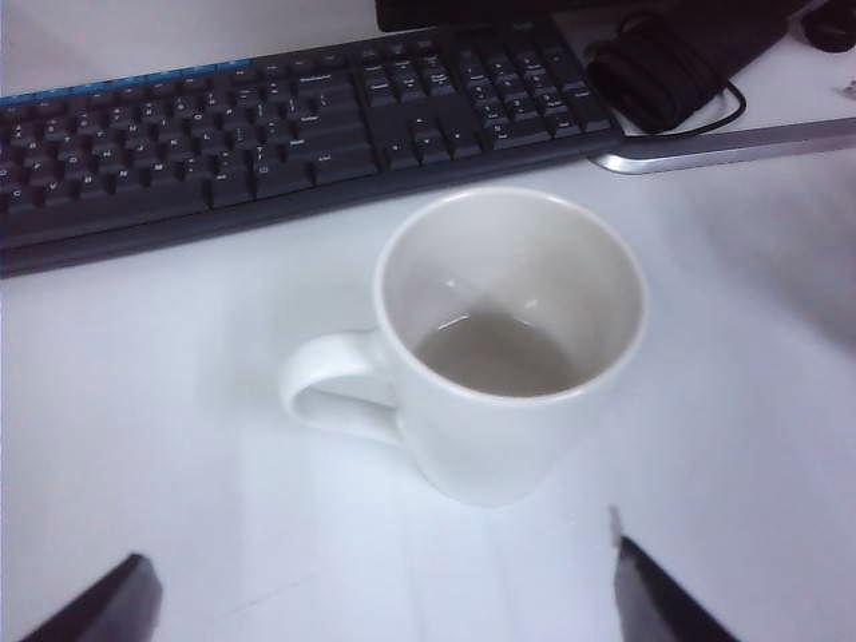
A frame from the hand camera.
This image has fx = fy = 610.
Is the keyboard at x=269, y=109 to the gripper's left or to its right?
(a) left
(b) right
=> (a) left
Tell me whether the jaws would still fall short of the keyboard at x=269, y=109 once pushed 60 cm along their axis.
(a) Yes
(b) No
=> (b) No
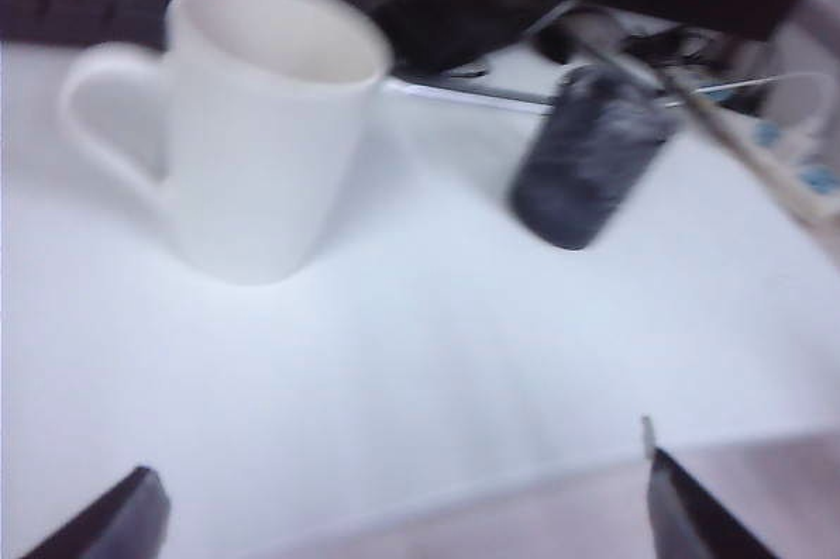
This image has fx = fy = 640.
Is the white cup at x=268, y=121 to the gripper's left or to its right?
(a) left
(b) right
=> (a) left
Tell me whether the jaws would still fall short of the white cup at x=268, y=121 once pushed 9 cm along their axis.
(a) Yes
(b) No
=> (a) Yes
